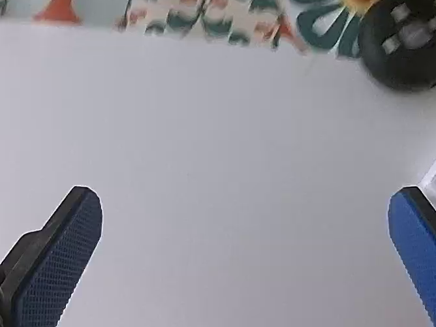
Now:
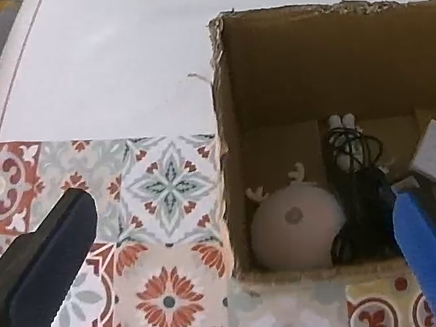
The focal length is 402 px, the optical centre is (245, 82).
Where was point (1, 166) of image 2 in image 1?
out of view
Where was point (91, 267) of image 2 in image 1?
out of view
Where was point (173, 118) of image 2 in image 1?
out of view
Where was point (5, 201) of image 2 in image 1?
out of view
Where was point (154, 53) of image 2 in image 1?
out of view
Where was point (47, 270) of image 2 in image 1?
on the gripper
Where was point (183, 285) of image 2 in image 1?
out of view
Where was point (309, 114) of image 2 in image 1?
out of view
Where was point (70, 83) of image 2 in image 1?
out of view
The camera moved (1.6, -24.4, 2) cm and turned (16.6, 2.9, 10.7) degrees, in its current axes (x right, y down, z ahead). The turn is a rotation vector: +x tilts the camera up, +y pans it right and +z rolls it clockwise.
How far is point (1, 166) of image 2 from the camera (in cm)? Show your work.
Same point in image 1: out of view, so can't triangulate
Depth ≈ 34.9 cm
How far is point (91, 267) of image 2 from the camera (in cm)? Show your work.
Same point in image 1: out of view, so can't triangulate
Depth ≈ 29.4 cm
